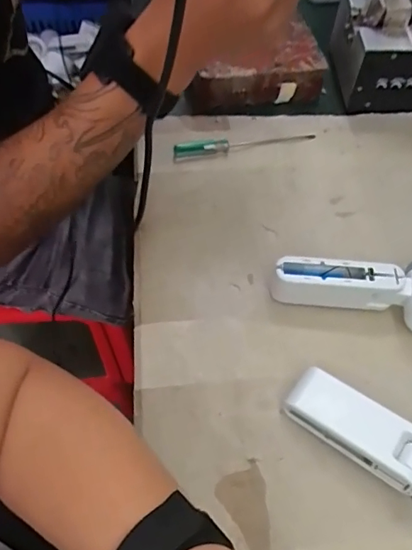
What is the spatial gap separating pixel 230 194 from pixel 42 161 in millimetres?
173

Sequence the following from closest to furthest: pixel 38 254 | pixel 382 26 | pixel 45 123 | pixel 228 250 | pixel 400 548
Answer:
pixel 400 548 → pixel 45 123 → pixel 228 250 → pixel 382 26 → pixel 38 254

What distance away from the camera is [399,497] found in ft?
1.140

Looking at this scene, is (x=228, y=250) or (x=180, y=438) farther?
(x=228, y=250)

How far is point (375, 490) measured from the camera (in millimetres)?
351

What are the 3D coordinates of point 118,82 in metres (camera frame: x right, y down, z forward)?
(-0.063, -0.139, 0.358)

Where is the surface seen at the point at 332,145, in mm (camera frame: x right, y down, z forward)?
(131, -134, 508)

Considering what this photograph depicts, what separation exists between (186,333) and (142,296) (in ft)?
0.163

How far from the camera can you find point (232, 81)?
1.662 ft

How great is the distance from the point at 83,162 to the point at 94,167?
0.034 feet

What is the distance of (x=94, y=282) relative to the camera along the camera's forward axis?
0.600m

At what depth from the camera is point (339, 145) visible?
1.663ft

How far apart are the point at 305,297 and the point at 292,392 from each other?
85 millimetres

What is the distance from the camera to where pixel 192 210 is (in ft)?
1.508

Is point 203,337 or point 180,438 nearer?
point 180,438

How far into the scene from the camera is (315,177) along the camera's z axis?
1.591ft

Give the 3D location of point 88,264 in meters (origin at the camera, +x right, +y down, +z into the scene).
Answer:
(-0.139, -0.013, 0.589)

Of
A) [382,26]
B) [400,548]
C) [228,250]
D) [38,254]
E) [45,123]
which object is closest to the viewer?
[400,548]

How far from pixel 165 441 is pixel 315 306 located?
0.163 metres

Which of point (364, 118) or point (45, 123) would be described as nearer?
point (45, 123)

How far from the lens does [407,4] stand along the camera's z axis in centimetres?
47.5

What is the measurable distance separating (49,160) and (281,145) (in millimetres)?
237

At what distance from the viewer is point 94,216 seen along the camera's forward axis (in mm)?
598
